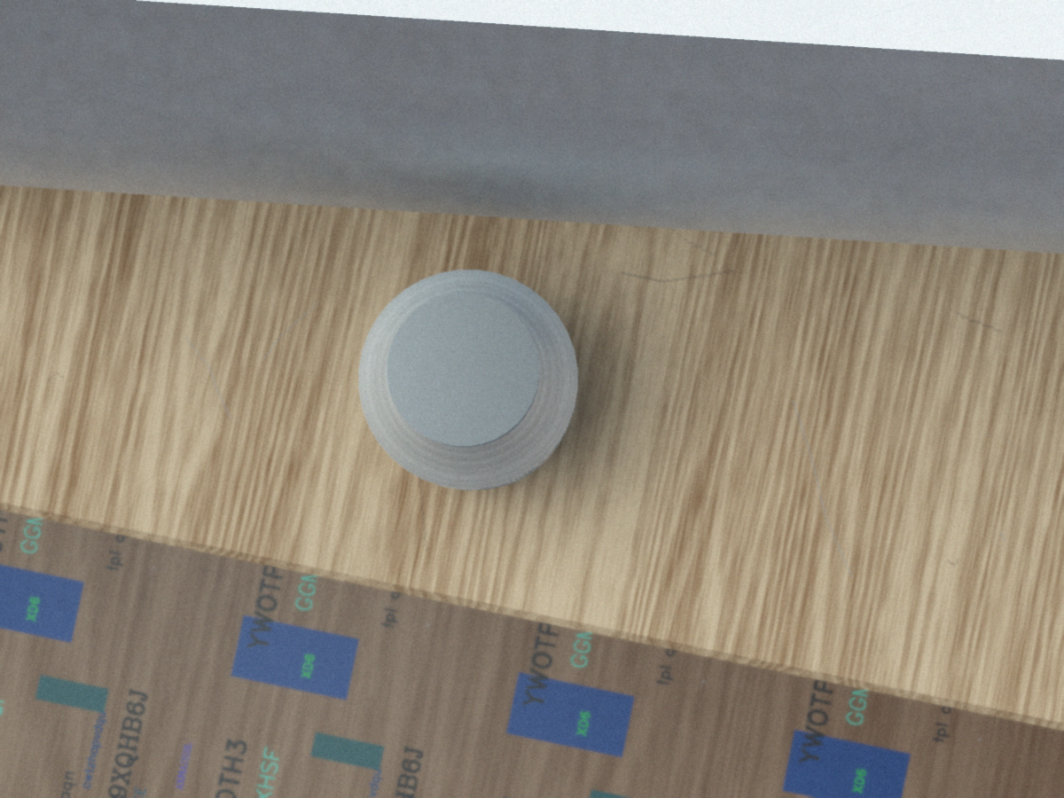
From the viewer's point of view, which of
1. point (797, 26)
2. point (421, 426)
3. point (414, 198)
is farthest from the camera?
point (414, 198)

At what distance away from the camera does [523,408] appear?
0.502m

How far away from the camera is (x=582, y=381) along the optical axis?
0.632m

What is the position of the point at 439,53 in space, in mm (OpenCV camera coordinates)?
(-15, -54, 401)

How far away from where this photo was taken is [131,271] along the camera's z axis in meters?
0.633

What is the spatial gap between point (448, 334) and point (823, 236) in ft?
0.512

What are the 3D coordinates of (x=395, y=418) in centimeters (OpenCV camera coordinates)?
(-2.8, 0.4, 52.6)

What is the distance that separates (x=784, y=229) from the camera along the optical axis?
0.618 m

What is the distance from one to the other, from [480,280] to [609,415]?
4.11 inches

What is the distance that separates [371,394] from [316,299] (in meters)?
0.103

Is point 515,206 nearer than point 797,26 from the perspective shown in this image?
No

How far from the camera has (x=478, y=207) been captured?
0.613m

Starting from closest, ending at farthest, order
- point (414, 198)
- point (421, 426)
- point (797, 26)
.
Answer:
point (797, 26), point (421, 426), point (414, 198)

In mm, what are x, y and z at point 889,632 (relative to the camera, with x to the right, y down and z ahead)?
(88, 57, 629)

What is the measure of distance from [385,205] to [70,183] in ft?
0.250

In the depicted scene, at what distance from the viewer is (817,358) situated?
0.632 metres

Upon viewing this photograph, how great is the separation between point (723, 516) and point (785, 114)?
0.674 ft

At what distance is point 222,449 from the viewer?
0.631 m

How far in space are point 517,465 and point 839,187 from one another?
0.089m

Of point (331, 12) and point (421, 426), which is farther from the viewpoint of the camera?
point (421, 426)

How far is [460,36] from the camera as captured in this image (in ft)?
1.264

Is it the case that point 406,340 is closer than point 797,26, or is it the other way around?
point 797,26

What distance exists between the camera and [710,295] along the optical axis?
2.075 ft
